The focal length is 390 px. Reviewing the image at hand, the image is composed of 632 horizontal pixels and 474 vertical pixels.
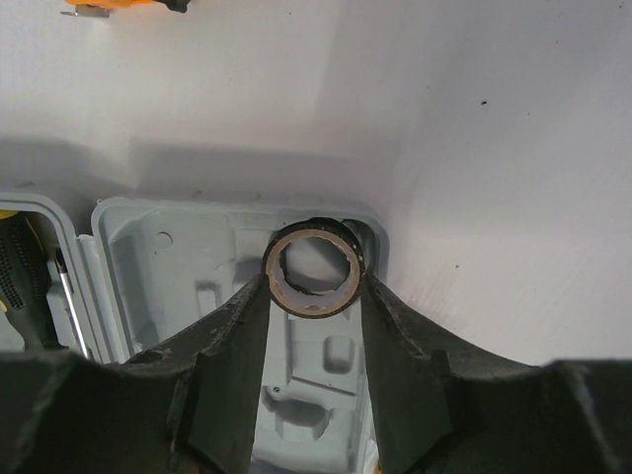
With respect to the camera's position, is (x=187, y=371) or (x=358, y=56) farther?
(x=358, y=56)

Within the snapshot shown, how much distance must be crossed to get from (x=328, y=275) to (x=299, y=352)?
5.0 cm

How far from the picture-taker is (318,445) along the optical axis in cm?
22.5

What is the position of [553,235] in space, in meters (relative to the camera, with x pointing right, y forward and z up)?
(0.101, 0.164, 0.001)

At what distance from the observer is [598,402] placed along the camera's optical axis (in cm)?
3.1

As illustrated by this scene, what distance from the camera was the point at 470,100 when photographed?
14.4 cm

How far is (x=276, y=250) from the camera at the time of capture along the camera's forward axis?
154 mm

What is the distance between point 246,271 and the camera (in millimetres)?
176

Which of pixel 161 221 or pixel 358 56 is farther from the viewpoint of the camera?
pixel 161 221

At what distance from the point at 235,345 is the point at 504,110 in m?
0.128

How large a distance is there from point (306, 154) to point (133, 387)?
128 mm

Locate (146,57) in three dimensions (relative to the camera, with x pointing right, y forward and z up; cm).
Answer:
(-6.7, 14.8, 6.9)

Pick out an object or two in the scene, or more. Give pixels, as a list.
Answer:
- small dark ring [313, 268]

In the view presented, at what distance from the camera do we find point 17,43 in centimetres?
15.0

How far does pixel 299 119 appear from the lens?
15.3 cm

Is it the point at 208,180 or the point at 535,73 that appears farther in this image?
the point at 208,180

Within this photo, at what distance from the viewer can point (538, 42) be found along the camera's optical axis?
133 mm

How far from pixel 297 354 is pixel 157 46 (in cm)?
14.8
